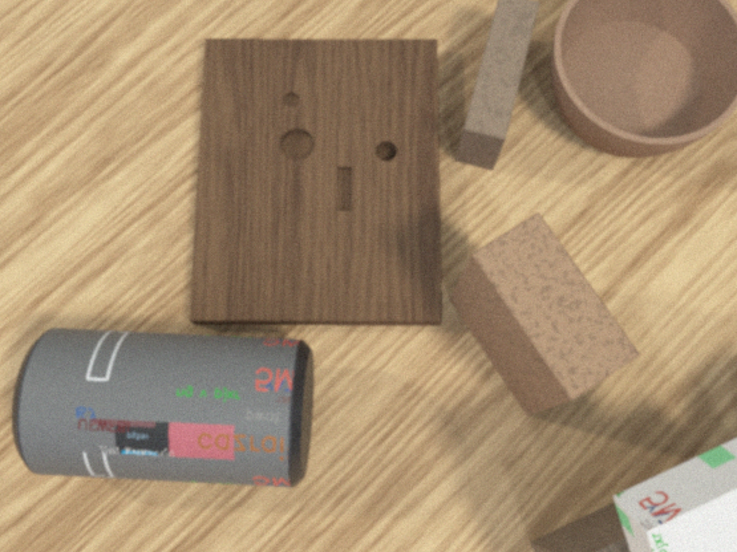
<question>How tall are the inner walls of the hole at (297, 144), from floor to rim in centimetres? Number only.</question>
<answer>0.6</answer>
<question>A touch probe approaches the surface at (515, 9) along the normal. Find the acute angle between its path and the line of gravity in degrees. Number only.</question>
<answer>0</answer>
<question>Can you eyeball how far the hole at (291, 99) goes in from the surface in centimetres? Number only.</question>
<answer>0.3</answer>
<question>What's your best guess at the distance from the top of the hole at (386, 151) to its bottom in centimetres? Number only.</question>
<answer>0.9</answer>
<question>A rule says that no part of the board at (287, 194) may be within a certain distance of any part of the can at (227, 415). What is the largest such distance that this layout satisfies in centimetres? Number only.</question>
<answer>1.5</answer>
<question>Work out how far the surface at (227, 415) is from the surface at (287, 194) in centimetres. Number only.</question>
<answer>12.7</answer>
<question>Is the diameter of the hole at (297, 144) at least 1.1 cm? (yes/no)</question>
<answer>yes</answer>
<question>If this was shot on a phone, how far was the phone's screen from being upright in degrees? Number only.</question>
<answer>77</answer>
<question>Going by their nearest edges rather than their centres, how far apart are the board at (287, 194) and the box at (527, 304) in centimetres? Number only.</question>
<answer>0.5</answer>
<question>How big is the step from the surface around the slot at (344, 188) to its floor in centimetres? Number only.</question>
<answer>0.4</answer>
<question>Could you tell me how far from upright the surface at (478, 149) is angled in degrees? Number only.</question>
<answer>0</answer>
